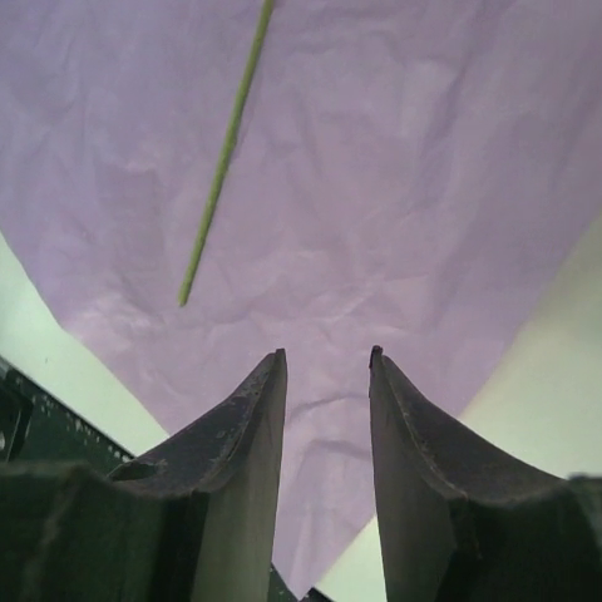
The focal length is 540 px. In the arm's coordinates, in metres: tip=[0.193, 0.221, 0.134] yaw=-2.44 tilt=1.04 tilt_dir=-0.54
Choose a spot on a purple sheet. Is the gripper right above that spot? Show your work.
Purple sheet: at (444, 112)
Where the gripper would land: (455, 349)
Gap right in the image ≈ -0.003 m
Gap up in the image ≈ 0.117 m
Image right, in the arm's axes = (cos(yaw), sin(yaw)) = (cos(-2.44), sin(-2.44)) = (-0.764, -0.645)
Image up, in the arm's axes = (-sin(yaw), cos(yaw)) = (0.645, -0.764)
Move = gap right * image right + gap up * image up = -0.003 * (-0.764, -0.645) + 0.117 * (0.645, -0.764) = (0.078, -0.087) m
Target = tip + move = (0.193, 0.221) + (0.078, -0.087) = (0.271, 0.134) m
Length of the move = sqrt(0.078^2 + (-0.087)^2) = 0.117 m
Lined up (within 0.02 m)? 0.117 >= 0.02, so no
